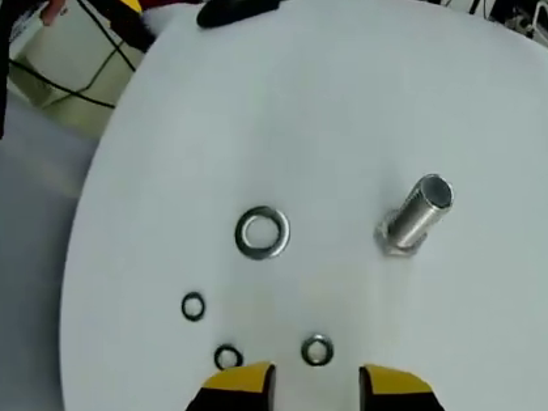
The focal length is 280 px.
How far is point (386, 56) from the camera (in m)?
0.23
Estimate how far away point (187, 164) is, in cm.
19.5
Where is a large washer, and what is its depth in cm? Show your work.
Location: (239, 233)
Edge pixels: (234, 232), (289, 232)
Size in the image = 289 - 234 = 55 px
Real size: about 3.6 cm
Distance from the camera = focal length * real size / size in the image = 280 * 3.6 / 55 = 18.3 cm
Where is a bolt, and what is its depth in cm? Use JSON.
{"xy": [416, 215], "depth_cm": 12.5}
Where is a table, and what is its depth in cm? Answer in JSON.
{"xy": [505, 84], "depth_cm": 22.1}
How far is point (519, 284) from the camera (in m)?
0.16
